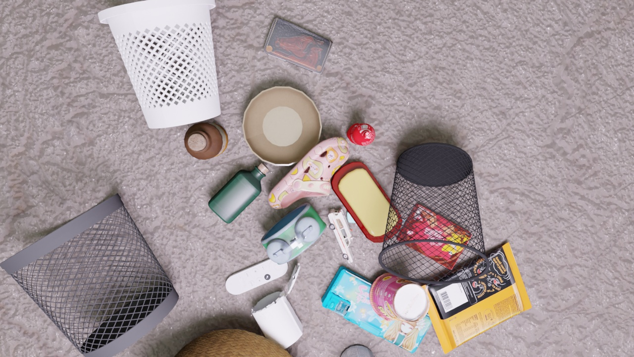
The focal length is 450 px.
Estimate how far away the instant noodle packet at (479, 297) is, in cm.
95.9
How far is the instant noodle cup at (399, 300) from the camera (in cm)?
88.6
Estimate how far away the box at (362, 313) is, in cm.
95.5
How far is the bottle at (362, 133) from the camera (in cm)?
85.9
